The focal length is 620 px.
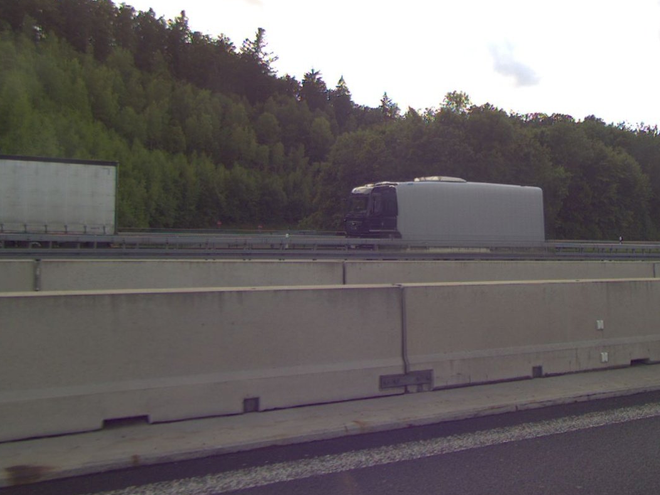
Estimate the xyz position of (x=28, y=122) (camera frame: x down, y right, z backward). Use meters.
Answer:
(-9.28, -22.87, -49.61)

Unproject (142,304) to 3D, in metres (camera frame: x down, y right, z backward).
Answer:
(0.40, -1.35, -4.66)

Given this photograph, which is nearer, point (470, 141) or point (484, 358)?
point (484, 358)

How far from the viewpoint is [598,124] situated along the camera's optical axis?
7600 centimetres

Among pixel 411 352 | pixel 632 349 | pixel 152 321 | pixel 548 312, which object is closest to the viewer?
pixel 152 321

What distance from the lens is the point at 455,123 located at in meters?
54.0

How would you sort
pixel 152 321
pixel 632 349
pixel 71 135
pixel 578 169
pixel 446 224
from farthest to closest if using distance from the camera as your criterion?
pixel 71 135, pixel 578 169, pixel 446 224, pixel 632 349, pixel 152 321

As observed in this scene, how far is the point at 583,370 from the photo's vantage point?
6.21m

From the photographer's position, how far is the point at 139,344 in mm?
4632

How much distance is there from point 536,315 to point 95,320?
410cm

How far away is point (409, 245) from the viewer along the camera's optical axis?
26.7 meters

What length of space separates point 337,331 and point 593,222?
69221 millimetres

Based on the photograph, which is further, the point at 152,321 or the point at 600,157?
the point at 600,157

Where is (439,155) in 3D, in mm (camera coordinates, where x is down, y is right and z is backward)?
(-8101, 10076, -55617)

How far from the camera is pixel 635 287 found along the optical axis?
6764mm

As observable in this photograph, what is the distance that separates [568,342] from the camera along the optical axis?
6243mm

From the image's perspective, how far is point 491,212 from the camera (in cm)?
3198

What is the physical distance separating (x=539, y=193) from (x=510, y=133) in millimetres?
21787

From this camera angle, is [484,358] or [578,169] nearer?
[484,358]

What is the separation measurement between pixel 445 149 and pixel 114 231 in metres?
37.0

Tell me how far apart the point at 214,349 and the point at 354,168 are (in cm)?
5720

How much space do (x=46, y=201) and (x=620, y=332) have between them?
24170 mm

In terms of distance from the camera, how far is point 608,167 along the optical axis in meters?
67.7
